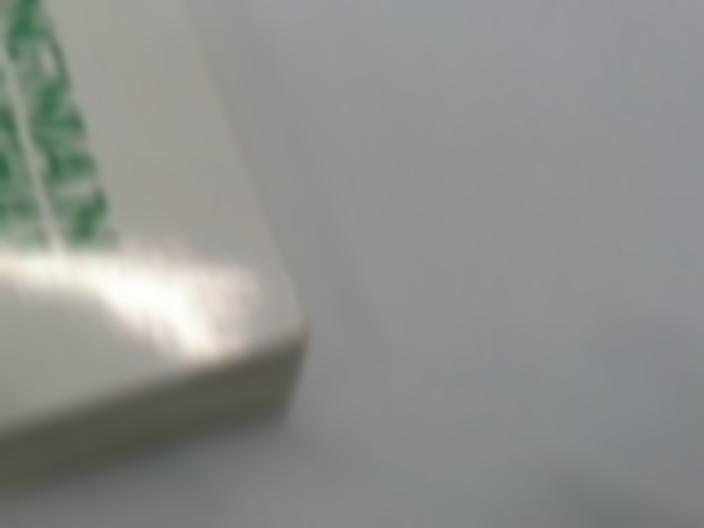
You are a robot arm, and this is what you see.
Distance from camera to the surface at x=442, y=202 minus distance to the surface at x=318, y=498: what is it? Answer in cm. 2.6
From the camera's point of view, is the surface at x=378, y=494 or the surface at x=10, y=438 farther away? surface at x=378, y=494
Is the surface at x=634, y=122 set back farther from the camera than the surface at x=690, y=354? yes
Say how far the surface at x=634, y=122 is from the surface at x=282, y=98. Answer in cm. 5.7
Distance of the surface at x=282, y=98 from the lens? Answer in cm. 14.0
